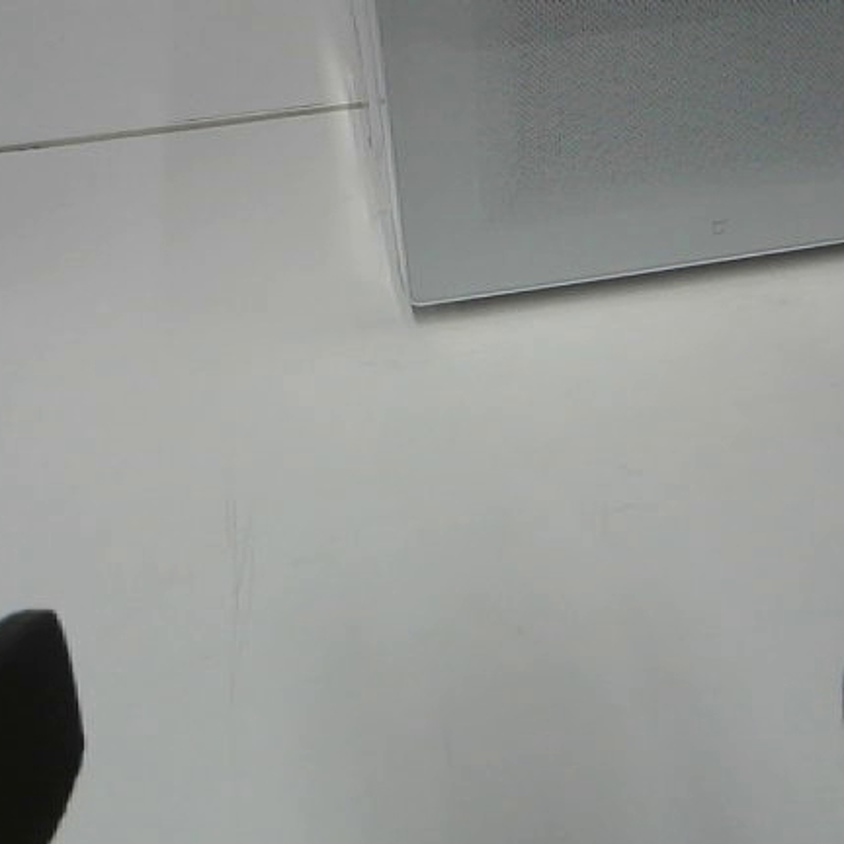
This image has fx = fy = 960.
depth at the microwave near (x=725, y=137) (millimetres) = 480
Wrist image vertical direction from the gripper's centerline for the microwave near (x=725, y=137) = up
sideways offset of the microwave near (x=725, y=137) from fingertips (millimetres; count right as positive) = +134
